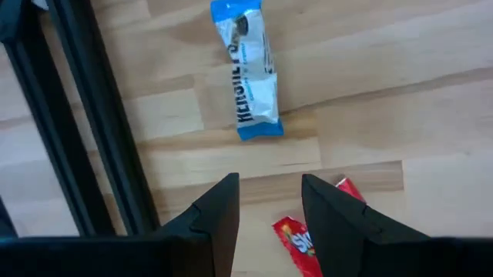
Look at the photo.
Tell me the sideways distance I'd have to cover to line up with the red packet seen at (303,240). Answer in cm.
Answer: right by 3.0 cm
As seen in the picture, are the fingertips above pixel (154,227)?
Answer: yes
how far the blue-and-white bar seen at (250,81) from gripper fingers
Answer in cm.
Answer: ~7.6 cm
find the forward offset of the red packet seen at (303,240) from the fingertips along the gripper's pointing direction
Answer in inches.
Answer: ~2.0 in
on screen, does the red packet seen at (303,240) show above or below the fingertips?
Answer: below
